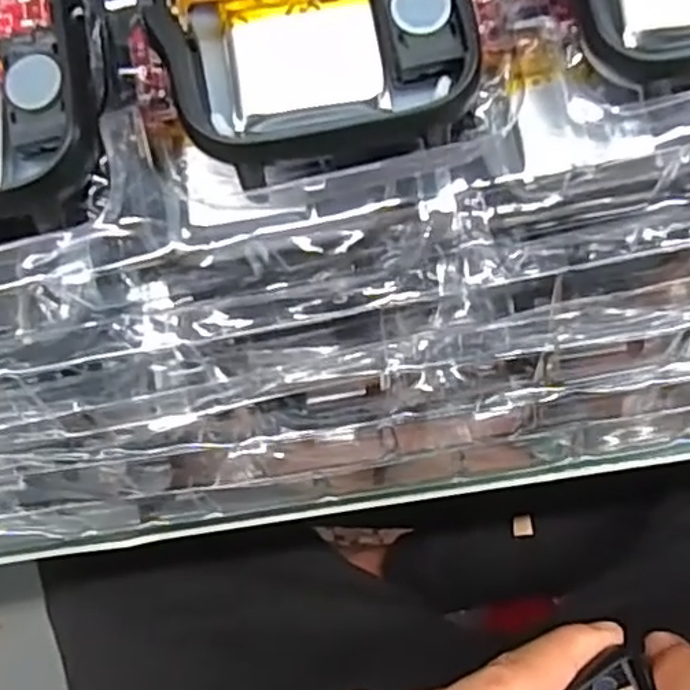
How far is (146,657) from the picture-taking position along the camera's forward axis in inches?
16.31

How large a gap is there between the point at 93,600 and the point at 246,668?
0.316 ft

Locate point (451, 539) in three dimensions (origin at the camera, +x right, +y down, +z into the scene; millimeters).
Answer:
(91, 167, 648)

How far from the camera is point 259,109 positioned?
3.86 inches

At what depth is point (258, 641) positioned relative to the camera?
414 millimetres

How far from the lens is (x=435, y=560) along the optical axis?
633mm

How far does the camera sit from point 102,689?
1.368ft

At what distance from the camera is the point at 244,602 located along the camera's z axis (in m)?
0.419

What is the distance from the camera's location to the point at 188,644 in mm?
413

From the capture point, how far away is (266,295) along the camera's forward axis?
13.3 centimetres

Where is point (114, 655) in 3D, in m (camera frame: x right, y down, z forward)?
(-0.126, 0.171, 0.421)

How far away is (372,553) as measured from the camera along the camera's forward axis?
71.9 centimetres

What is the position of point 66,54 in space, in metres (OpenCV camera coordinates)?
(-0.033, -0.035, 0.097)
